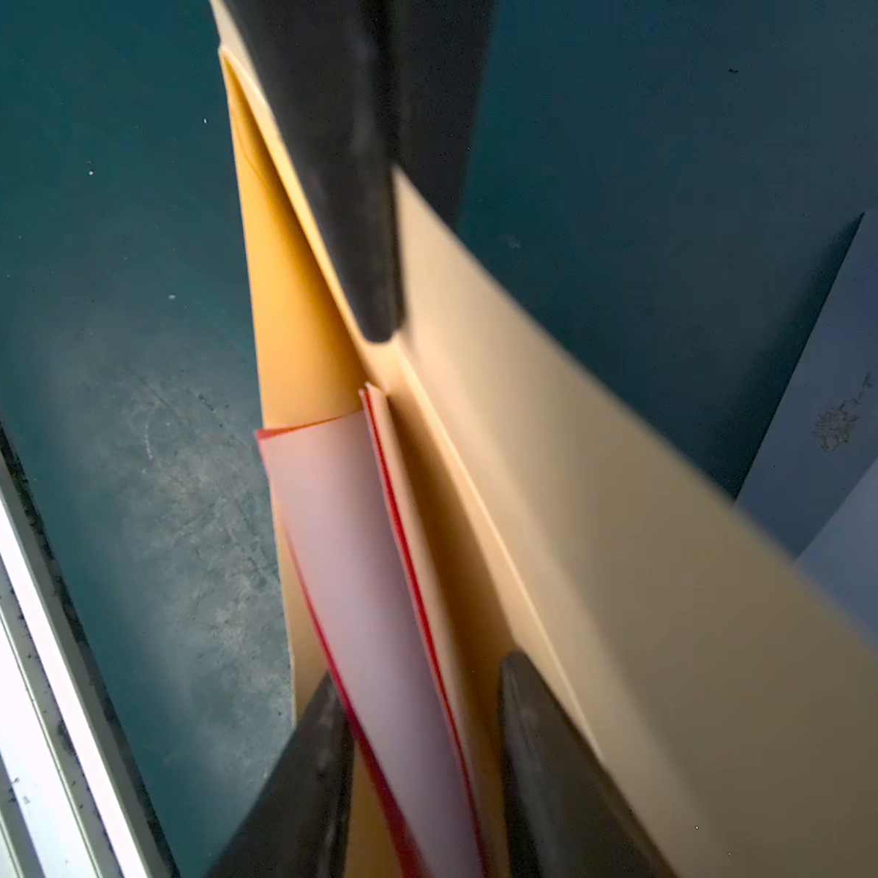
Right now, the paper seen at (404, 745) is 2.4 cm from the gripper tips.
